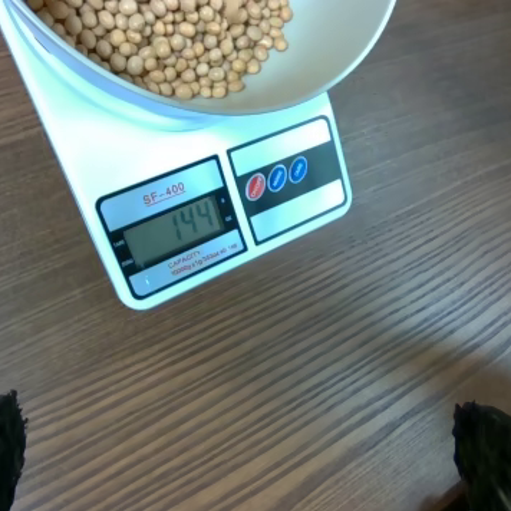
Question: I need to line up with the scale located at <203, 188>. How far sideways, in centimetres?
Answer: For the scale located at <203, 188>: 2.5 cm left.

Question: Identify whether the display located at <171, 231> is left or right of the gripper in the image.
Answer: Confirmed: left.

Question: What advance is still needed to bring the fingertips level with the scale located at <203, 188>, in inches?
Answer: About 6.5 in, forward only.

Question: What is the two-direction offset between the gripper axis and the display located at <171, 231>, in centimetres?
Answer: You'd move 4.1 cm left and 2.1 cm down.

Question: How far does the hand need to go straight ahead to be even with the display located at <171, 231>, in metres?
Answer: Approx. 0.151 m.

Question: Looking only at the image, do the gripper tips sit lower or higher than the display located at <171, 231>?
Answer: The gripper tips are lower in the image.

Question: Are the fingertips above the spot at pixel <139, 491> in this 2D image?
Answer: Yes.

